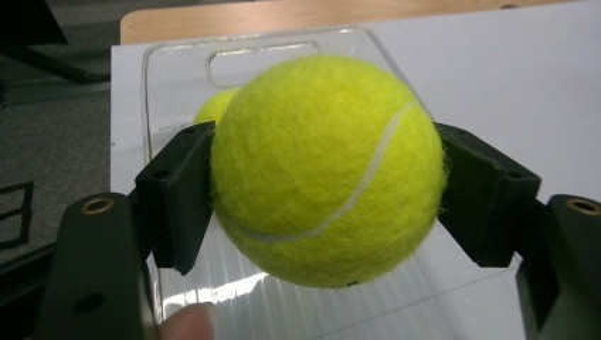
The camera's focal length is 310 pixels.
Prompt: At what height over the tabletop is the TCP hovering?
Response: 11.5 cm

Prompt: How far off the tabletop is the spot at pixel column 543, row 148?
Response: 0.0 cm

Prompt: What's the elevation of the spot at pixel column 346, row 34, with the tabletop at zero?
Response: 7.1 cm

